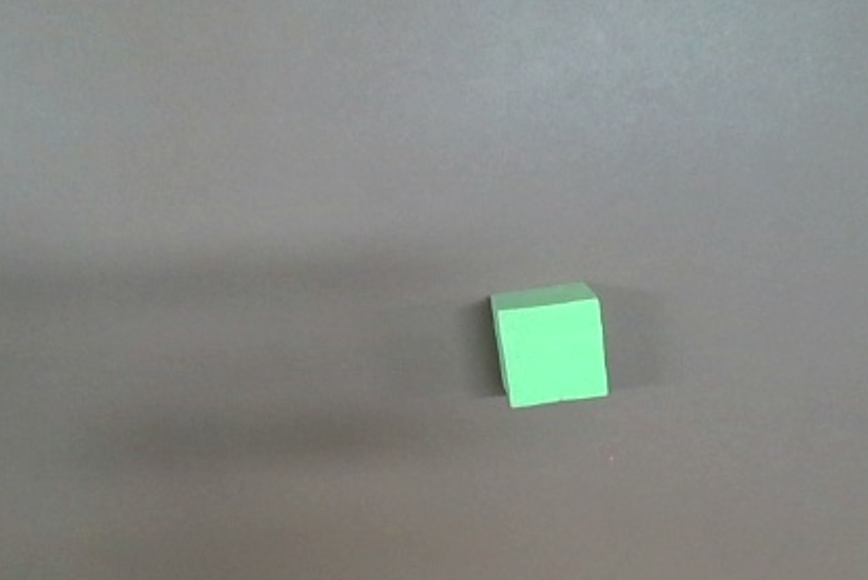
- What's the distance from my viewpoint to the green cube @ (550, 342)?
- 18.8 in.
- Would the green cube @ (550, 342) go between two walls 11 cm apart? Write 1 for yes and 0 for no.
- 1
